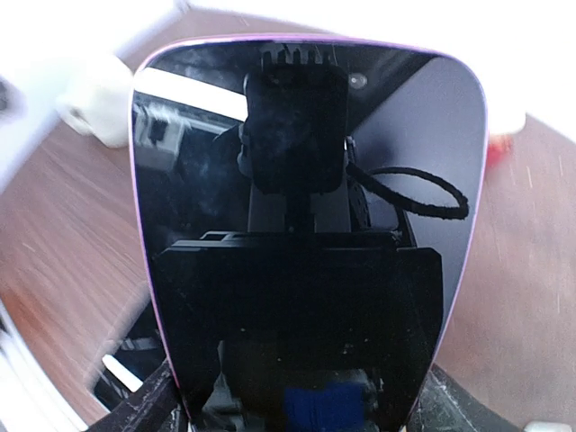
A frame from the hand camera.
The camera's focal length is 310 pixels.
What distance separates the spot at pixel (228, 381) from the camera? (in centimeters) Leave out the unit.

6.8

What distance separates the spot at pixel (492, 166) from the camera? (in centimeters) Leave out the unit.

34.1

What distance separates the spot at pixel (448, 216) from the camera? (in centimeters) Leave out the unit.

6.1

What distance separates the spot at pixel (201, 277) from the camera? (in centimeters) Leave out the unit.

6.3

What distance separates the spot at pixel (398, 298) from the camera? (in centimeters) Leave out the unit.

6.4

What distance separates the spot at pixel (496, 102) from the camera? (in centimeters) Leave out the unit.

31.2

